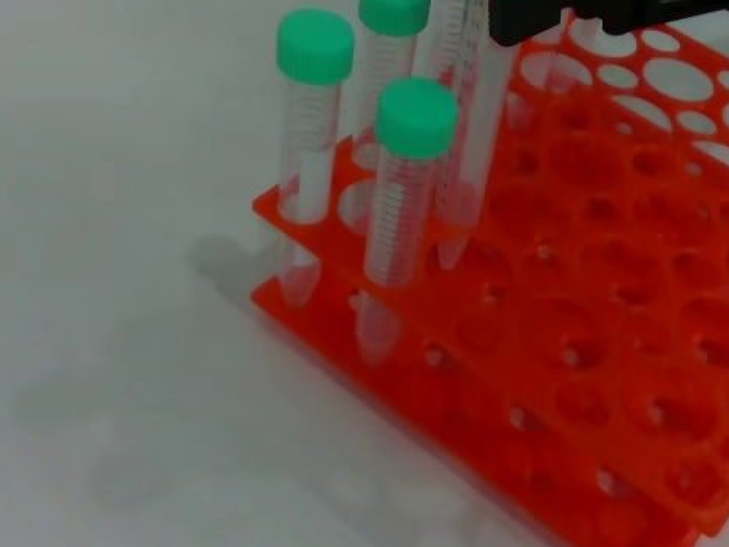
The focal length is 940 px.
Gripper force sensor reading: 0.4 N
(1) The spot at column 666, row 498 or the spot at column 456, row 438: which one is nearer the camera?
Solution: the spot at column 666, row 498
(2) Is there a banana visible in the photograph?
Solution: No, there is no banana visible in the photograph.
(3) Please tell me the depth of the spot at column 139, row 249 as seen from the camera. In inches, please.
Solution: around 13.8 inches
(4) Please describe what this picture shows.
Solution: The picture shows clear plastic tubes with green caps standing in a red rack on a pale surface, with part of a black object at the top edge.
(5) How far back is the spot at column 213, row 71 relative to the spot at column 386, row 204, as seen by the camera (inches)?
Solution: around 6.3 inches
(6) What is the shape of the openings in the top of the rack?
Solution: The openings in the top of the rack are round.
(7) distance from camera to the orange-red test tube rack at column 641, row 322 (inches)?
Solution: around 11.6 inches
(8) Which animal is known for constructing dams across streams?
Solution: The beaver
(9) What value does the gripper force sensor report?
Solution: The gripper force sensor reports 0.4 N.
